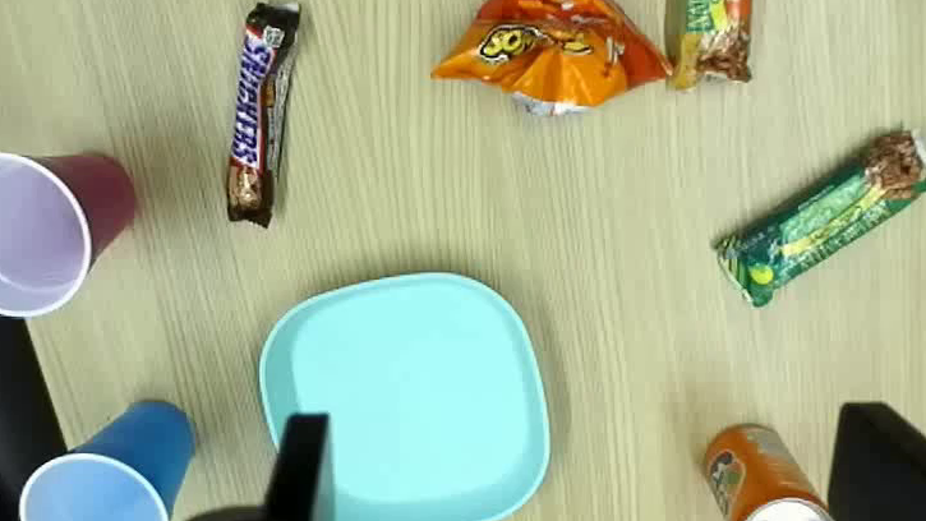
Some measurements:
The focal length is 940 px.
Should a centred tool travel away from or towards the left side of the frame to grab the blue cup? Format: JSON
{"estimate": "towards"}
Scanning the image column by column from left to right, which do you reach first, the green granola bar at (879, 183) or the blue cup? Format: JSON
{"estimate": "the blue cup"}
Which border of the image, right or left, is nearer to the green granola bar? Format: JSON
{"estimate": "right"}
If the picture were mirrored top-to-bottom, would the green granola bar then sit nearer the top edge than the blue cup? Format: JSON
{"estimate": "no"}
